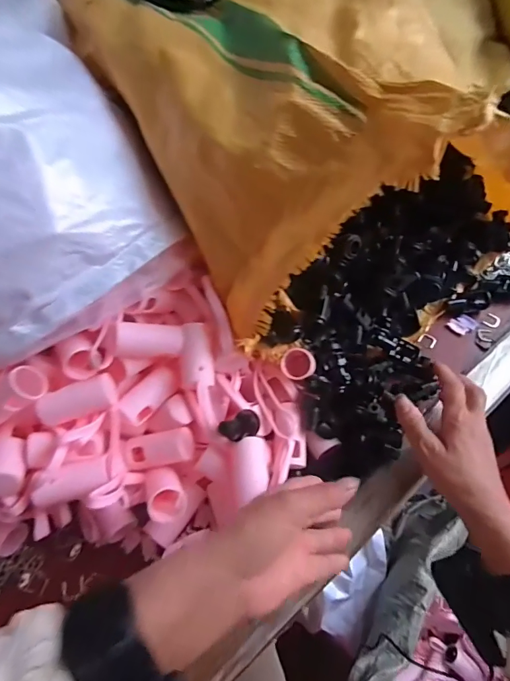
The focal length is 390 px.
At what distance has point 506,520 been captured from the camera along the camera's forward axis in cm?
30.0

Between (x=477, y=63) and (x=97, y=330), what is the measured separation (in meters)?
0.68

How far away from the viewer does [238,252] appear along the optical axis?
0.35 m

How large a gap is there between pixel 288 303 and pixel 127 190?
18.9 cm

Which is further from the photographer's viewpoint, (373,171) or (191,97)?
(191,97)

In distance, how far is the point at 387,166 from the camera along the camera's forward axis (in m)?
0.26

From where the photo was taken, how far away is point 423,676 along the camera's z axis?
2.106 ft

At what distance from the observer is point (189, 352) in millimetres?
372

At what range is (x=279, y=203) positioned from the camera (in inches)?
12.34

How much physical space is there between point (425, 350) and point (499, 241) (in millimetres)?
198

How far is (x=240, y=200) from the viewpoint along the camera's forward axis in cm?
32.9

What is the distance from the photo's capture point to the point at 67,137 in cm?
32.2

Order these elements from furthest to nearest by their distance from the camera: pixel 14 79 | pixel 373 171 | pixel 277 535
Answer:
pixel 14 79
pixel 373 171
pixel 277 535

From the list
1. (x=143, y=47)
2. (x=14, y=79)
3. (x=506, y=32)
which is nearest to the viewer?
(x=14, y=79)

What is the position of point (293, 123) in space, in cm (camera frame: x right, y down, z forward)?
(2.9, -16.3, 29.2)

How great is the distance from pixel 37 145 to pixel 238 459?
0.998ft

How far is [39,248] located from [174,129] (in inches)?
6.03

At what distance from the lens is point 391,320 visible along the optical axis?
461 millimetres

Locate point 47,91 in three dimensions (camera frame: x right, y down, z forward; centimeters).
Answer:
(-17.1, -20.4, 31.9)

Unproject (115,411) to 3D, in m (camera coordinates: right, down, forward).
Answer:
(-0.128, 0.065, 0.356)

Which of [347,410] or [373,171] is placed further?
[347,410]

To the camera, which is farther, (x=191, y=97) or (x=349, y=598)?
(x=349, y=598)

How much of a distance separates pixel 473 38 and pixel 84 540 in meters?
0.87
